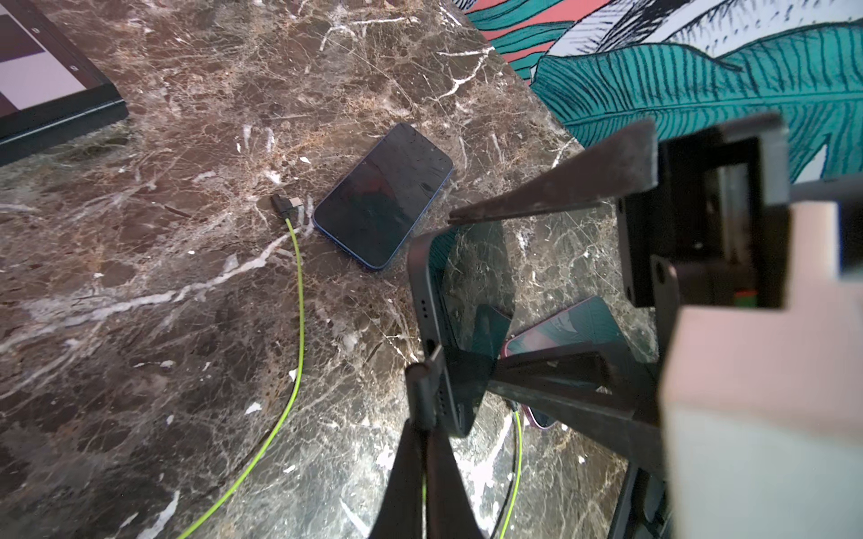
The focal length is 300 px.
- delta to the blue-edged phone near (370, 212) (gripper frame): left by 1.8in / up by 0.2in / forward by 7.3in
